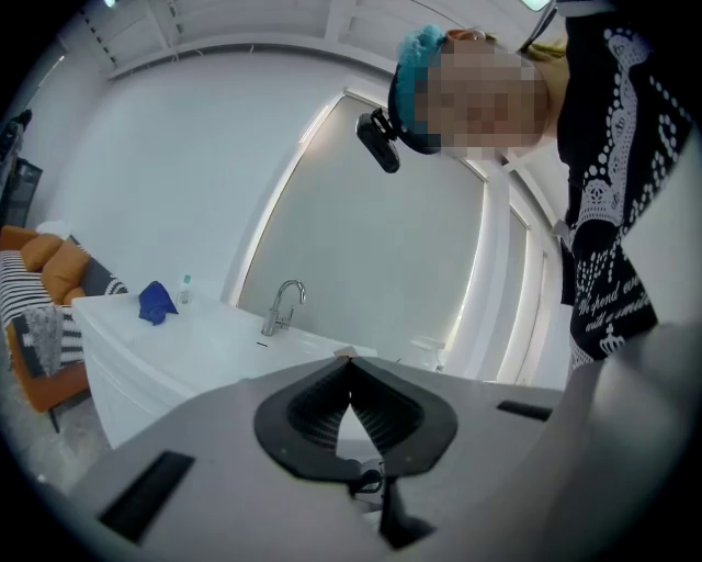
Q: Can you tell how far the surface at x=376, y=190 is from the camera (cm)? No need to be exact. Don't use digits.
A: One hundred centimetres
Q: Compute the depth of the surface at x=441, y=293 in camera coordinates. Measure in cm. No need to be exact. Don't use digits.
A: One hundred fifteen centimetres
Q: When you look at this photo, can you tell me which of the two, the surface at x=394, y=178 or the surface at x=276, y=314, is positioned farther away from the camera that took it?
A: The surface at x=394, y=178
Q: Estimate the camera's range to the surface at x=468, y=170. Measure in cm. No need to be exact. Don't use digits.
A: One hundred twenty-five centimetres
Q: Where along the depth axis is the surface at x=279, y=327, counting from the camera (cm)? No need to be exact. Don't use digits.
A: Sixty-seven centimetres
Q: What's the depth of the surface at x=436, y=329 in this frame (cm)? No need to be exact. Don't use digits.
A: One hundred fifteen centimetres
